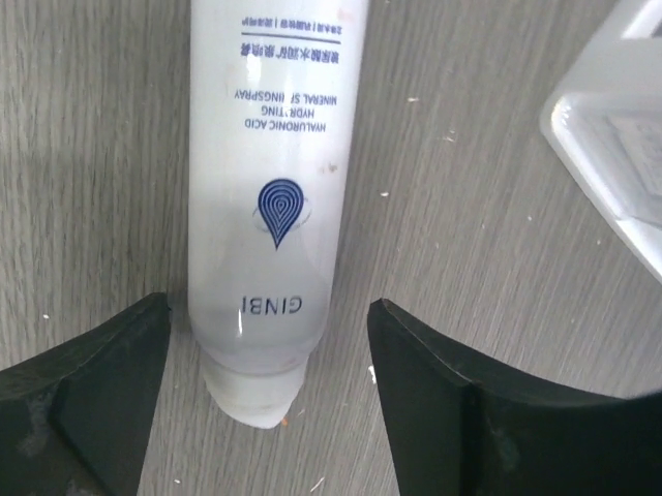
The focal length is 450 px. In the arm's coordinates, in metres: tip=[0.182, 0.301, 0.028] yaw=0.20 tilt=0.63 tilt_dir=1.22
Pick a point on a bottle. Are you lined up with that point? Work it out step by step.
Bottle: at (273, 49)
Going straight down, the gripper lands at: (266, 307)
Offset right in the image ≈ -0.006 m
Offset up in the image ≈ 0.078 m
Image right, in the arm's axes = (cos(yaw), sin(yaw)) = (cos(0.20), sin(0.20)) = (0.980, 0.199)
Image up, in the arm's axes = (-sin(yaw), cos(yaw)) = (-0.199, 0.980)
Move = offset right × image right + offset up × image up = -0.006 × (0.980, 0.199) + 0.078 × (-0.199, 0.980) = (-0.021, 0.075) m
New position = tip + move = (0.182, 0.301) + (-0.021, 0.075) = (0.161, 0.376) m
Length of the move = √((-0.021)² + 0.075²) = 0.078 m
Lined up (within 0.02 m)? 0.078 ≥ 0.02, so no
